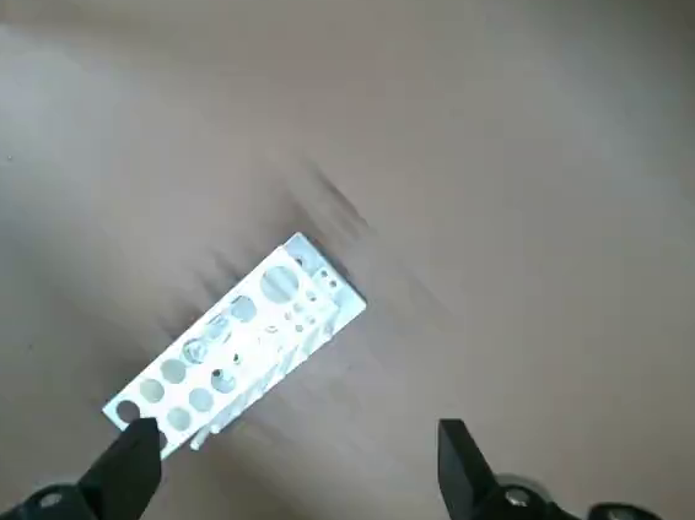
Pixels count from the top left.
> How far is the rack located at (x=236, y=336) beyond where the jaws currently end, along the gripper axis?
22.7 centimetres
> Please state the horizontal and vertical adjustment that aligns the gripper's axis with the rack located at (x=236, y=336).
6.7 centimetres left / 3.5 centimetres down
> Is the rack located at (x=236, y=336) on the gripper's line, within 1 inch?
no
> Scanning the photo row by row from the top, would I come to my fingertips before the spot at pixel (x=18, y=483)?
yes
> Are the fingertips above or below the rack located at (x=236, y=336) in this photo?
below
